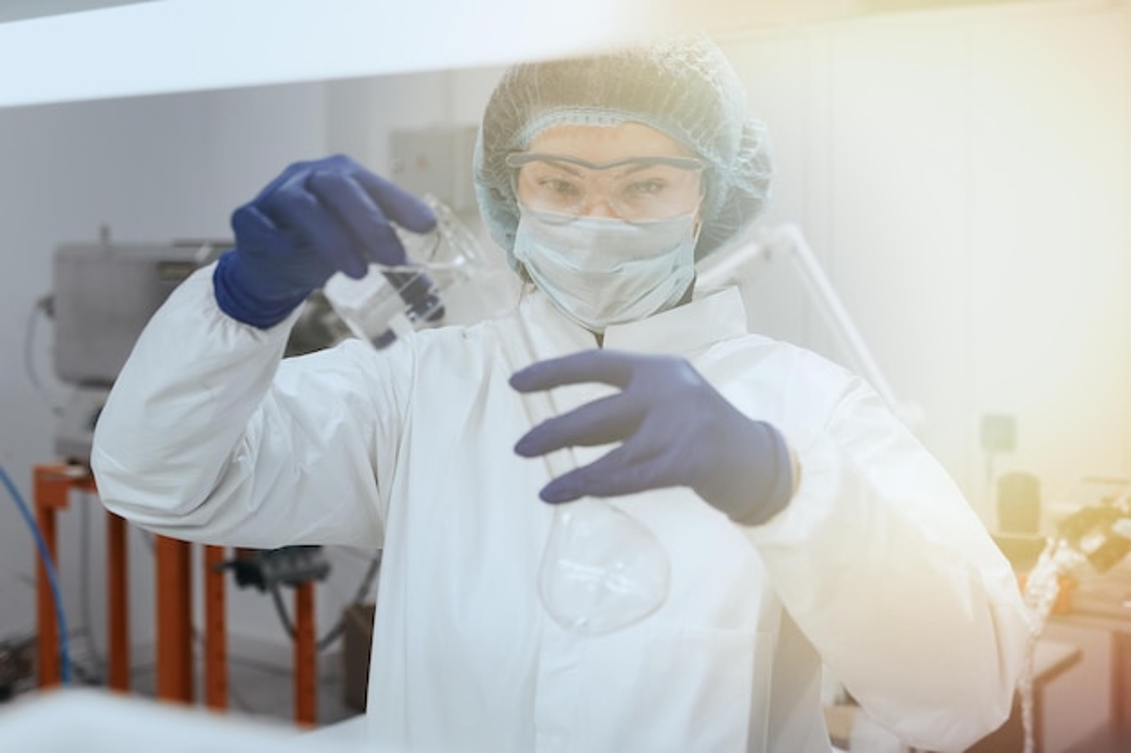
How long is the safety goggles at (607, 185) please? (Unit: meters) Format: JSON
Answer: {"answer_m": 0.14}
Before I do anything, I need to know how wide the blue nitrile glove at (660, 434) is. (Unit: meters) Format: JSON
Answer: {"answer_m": 0.09}
